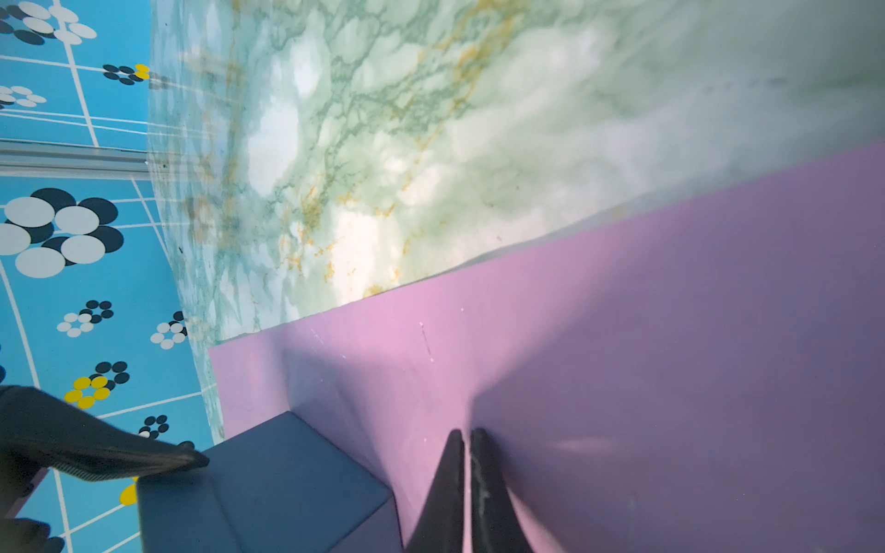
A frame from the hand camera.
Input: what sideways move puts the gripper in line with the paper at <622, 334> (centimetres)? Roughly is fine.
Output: Roughly 3 cm to the right.
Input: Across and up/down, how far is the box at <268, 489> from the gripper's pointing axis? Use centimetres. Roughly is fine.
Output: Shift 9 cm to the left and 6 cm down.
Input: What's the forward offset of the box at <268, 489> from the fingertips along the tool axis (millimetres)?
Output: The box at <268, 489> is 24 mm ahead.
